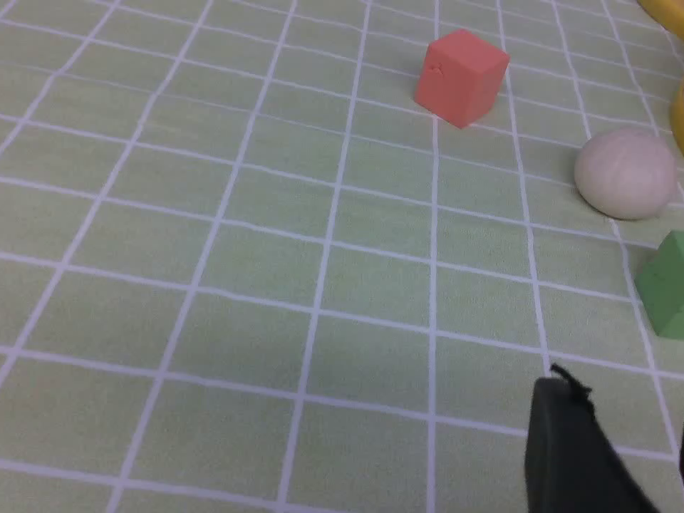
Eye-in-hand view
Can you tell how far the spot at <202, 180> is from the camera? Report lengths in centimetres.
About 29.3 centimetres from the camera.
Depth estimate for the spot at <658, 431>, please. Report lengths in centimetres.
The spot at <658, 431> sits about 24.2 centimetres away.
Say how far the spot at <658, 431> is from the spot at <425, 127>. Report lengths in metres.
0.196 metres or so.
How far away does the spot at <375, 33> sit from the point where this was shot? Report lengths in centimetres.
Somewhere near 41.9 centimetres.
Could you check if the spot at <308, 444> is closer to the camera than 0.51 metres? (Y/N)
Y
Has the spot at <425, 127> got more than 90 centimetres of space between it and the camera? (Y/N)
N
